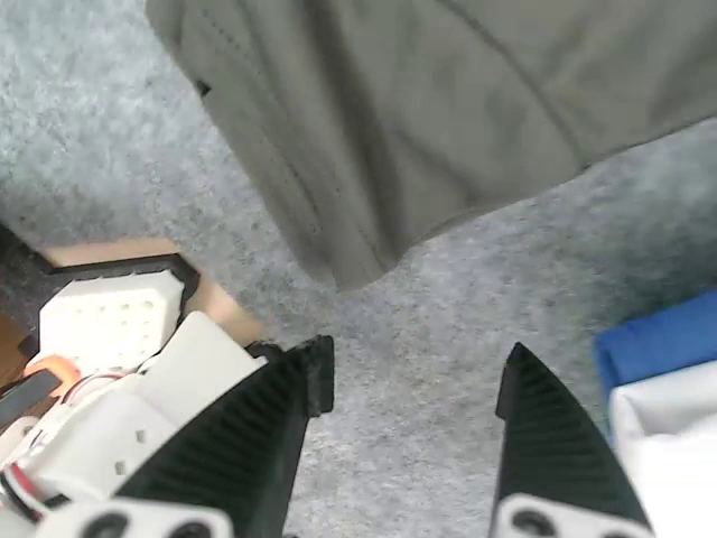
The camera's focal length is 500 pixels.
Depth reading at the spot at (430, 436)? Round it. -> 10 in
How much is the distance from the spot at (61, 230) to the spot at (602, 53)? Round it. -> 8 in
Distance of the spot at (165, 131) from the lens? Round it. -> 7 in
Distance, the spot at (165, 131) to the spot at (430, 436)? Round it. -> 7 in
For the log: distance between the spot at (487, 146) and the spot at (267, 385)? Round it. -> 4 in
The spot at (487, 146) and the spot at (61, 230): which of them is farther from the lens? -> the spot at (61, 230)
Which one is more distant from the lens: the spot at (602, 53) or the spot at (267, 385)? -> the spot at (602, 53)
